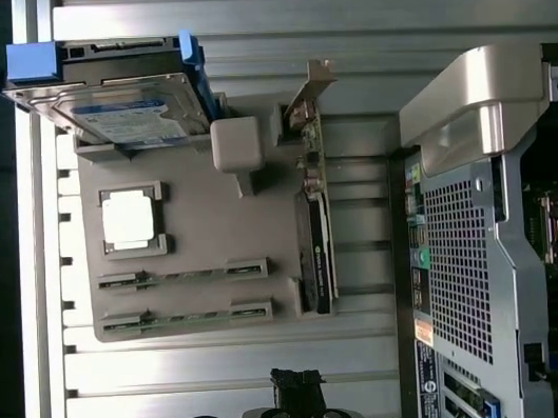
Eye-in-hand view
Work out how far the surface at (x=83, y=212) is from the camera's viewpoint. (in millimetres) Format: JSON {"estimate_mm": 369}
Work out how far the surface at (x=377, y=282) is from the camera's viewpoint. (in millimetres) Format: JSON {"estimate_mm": 377}
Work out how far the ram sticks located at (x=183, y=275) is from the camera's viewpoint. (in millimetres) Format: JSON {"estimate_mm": 358}
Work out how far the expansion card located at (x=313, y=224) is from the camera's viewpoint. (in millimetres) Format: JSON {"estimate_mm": 300}
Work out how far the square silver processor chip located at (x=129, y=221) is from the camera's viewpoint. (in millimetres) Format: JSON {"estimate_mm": 355}
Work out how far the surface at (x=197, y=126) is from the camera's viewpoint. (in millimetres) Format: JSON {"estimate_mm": 322}
